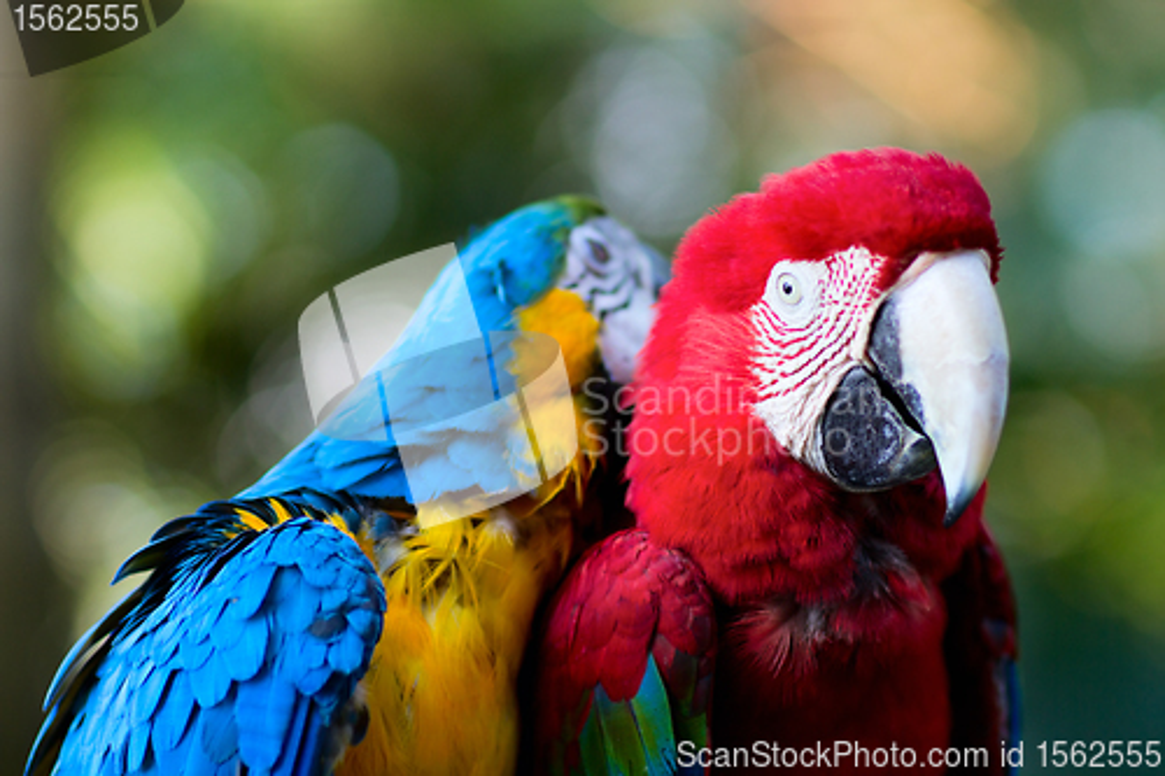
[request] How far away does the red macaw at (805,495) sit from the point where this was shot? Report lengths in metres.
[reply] It's roughly 0.302m from the lens.
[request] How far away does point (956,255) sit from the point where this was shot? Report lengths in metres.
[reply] It's roughly 0.277m from the lens.
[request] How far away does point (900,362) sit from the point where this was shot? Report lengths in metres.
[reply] It's roughly 0.276m from the lens.
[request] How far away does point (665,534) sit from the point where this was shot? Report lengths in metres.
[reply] It's roughly 0.326m from the lens.
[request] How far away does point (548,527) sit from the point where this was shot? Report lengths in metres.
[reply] It's roughly 0.353m from the lens.
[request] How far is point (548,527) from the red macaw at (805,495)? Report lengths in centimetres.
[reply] I'd say 10.3cm.
